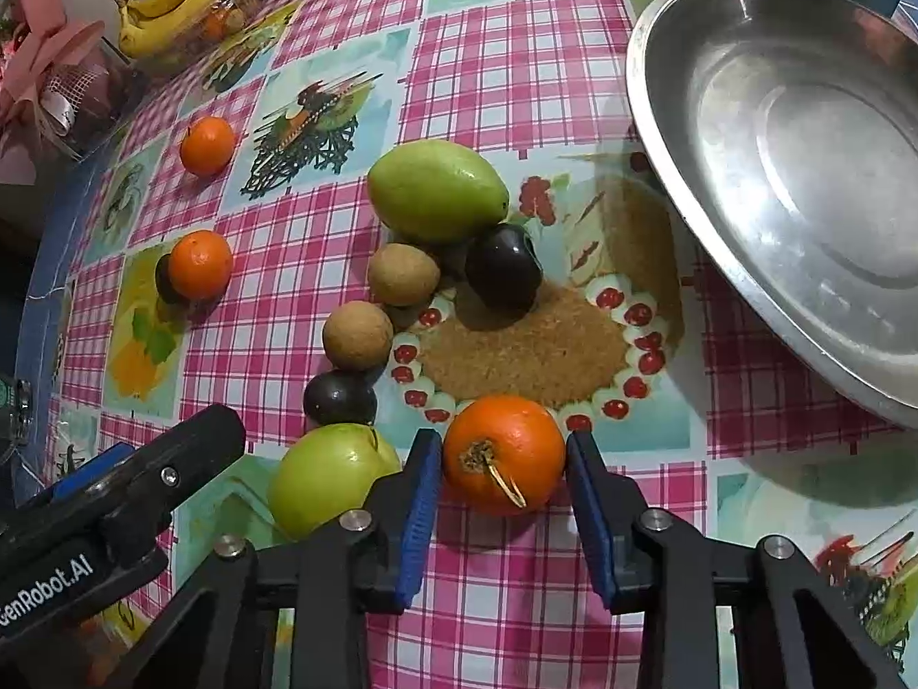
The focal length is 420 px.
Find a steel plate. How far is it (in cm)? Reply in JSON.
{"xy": [839, 175], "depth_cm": 13.2}
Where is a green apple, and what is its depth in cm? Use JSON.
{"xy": [328, 473], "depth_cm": 11.7}
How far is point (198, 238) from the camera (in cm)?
16.8
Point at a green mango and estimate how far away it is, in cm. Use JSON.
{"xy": [434, 190], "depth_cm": 13.2}
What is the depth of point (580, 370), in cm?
14.0
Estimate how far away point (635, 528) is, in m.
0.072
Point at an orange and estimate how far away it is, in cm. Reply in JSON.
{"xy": [503, 448], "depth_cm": 10.8}
